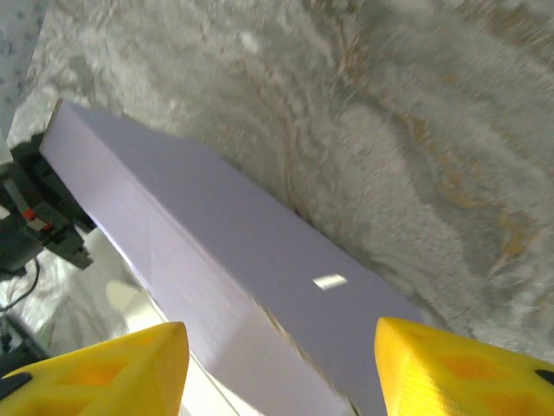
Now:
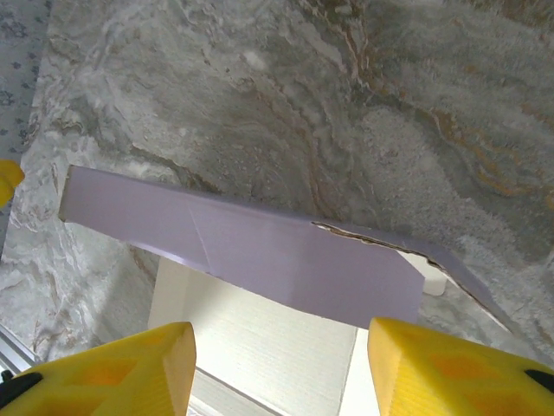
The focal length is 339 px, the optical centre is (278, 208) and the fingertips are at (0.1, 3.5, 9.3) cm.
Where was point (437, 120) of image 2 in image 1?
[411, 125]
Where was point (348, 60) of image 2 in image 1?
[337, 54]
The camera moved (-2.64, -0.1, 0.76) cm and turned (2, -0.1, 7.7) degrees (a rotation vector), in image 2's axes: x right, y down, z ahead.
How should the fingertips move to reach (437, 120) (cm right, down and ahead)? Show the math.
In image 1: (411, 125)
Lens distortion: small
Corrected for the turn = (411, 125) rotated by (-2, 0.1, -7.7) degrees = (399, 120)
Shift in x = 399 - 437 = -38 px
Pixels from centre = 399 - 278 = 121 px
Depth = (focal length × move right - pixels from centre × move ahead) / shift = (339 × (-2.64) - 121 × 0.76) / (-38) = (-894.96 - 91.96) / (-38) = -986.92 / (-38) = 26.0 cm
Right of the camera = (x - centre x) × depth / focal length = (437 - 278) × 26.0 / 339 = 12.2 cm
Down from the camera = (y - centre y) × depth / focal length = (120 - 208) × 26.0 / 339 = -6.7 cm
Offset = (right, down, depth) - fingertips = (12.2, -6.7, 26.0) - (0.1, 3.5, 9.3) = (12.1, -10.2, 16.7) cm
Between the fingers? no
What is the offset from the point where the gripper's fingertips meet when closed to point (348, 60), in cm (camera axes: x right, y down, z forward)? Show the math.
In image 1: (337, 54)
Lens distortion: small
Corrected for the turn = (337, 54) rotated by (-2, 0.1, -7.7) degrees = (317, 62)
Shift in x = 317 - 348 = -31 px
Pixels from centre = 317 - 278 = 39 px
Depth = (focal length × move right - pixels from centre × move ahead) / shift = (339 × (-2.64) - 39 × 0.76) / (-31) = (-894.96 - 29.64) / (-31) = -924.6 / (-31) = 29.8 cm
Right of the camera = (x - centre x) × depth / focal length = (348 - 278) × 29.8 / 339 = 6.2 cm
Down from the camera = (y - centre y) × depth / focal length = (60 - 208) × 29.8 / 339 = -13.0 cm
Offset = (right, down, depth) - fingertips = (6.2, -13.0, 29.8) - (0.1, 3.5, 9.3) = (6.1, -16.5, 20.5) cm
Between the fingers? no
